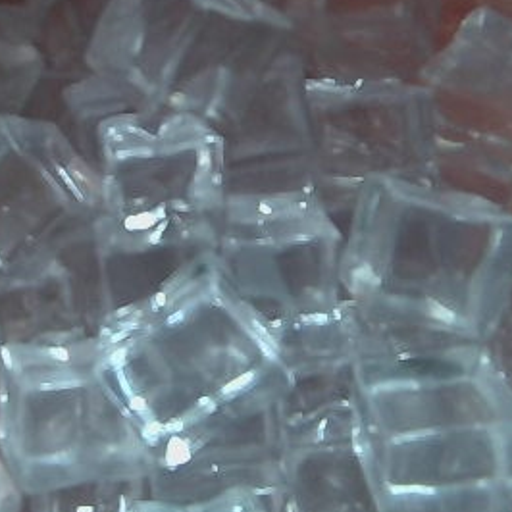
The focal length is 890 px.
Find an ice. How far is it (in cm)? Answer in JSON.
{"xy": [366, 0], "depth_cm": 16.2}
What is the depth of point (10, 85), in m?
0.155
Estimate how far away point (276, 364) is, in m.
0.155
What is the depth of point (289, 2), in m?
0.161
